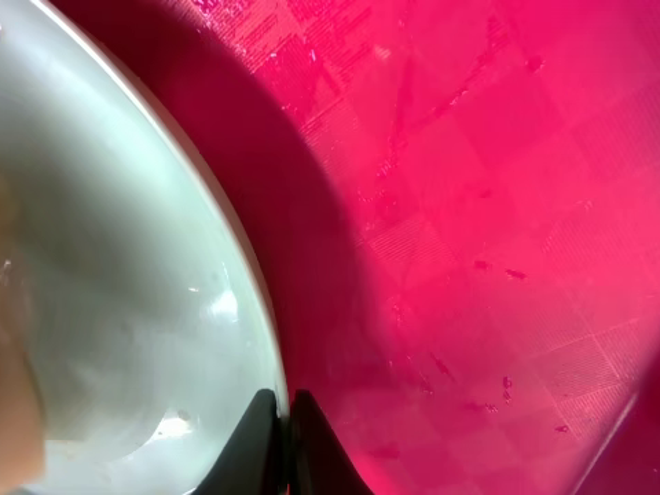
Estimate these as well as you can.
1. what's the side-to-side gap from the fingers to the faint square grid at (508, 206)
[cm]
right 3.8
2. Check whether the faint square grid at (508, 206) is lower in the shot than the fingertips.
no
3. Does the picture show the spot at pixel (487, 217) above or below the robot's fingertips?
above
